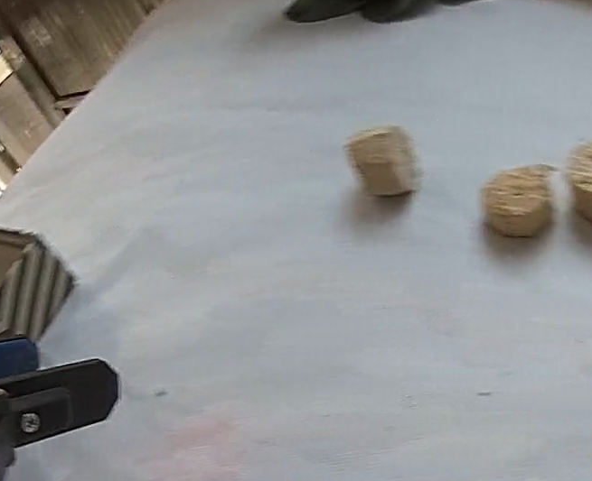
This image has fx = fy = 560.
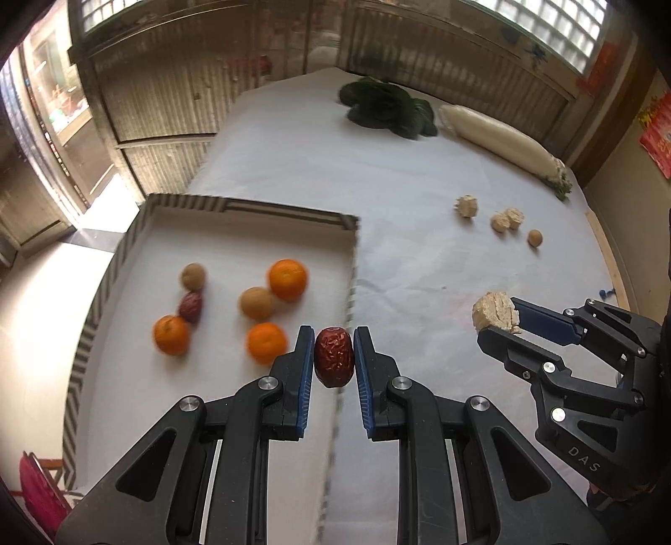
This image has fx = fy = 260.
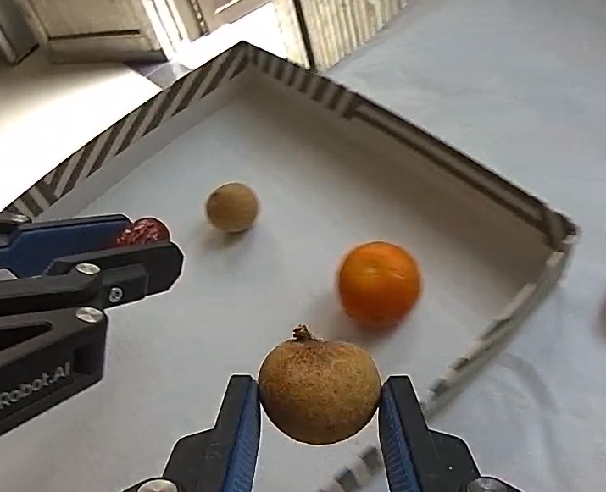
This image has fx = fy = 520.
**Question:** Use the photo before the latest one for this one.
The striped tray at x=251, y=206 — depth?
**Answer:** Approximately 22.6cm

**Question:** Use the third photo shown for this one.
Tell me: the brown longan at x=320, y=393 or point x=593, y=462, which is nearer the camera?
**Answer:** The brown longan at x=320, y=393

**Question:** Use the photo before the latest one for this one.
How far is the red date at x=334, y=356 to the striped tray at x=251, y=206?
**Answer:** Approximately 17.0cm

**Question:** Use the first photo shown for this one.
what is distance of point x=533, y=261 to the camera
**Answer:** Approximately 18.1cm

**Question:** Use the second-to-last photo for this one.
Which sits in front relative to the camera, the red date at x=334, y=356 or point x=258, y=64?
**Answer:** The red date at x=334, y=356

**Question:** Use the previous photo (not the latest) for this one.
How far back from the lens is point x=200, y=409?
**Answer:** Approximately 6.3cm

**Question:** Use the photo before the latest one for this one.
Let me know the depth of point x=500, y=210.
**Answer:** Approximately 31.5cm

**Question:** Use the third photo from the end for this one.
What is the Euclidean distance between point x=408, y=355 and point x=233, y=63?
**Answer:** Approximately 27.1cm

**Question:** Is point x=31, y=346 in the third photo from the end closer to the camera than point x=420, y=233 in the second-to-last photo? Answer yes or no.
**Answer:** Yes

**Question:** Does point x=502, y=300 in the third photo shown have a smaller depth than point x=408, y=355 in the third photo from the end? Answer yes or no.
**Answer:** No

